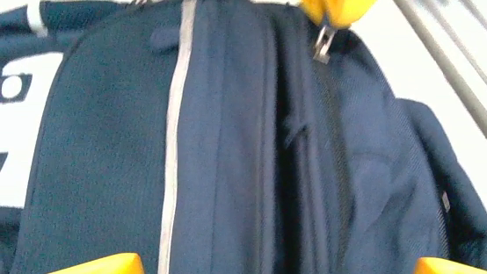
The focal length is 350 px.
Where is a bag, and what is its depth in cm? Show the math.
Pixel: (143, 165)
Opposite edges: (30, 174), (464, 174)
Apparent span = 464 - 30 = 434 px
True span ≈ 23.4 cm
Distance = focal length · true span / apparent span = 350 · 23.4 / 434 = 18.9 cm
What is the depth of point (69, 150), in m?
0.20
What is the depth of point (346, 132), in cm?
14.3
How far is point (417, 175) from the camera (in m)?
0.15
